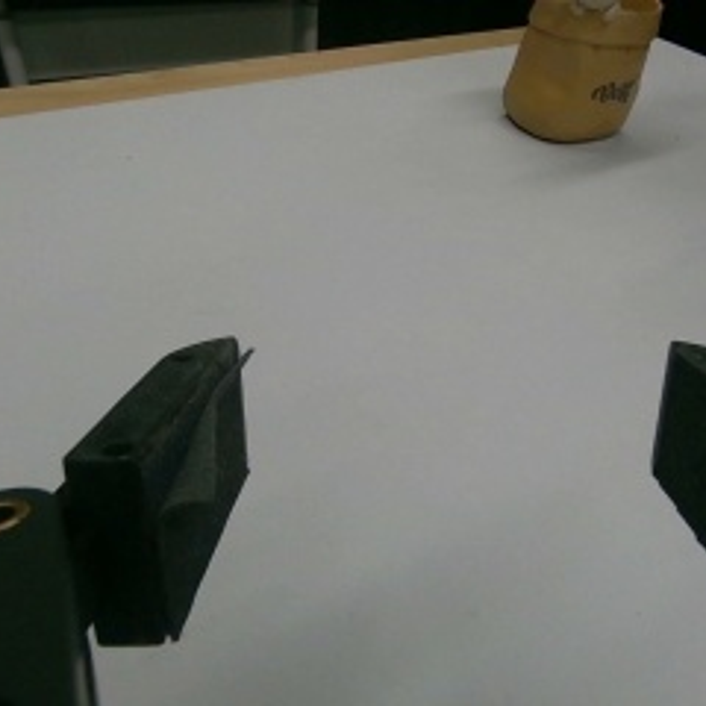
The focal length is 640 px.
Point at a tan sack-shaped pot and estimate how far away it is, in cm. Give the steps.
Location: (572, 86)
Opposite edges: (522, 43), (640, 82)
Size in pixels = √((640 − 522)² + (82 − 43)²) = 124 px
Actual size ≈ 7.7 cm
Distance from the camera = focal length × actual size / size in pixels = 640 × 7.7 / 124 = 39.7 cm
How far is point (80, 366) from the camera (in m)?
0.22
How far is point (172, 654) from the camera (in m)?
0.15
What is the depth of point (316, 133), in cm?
38.4
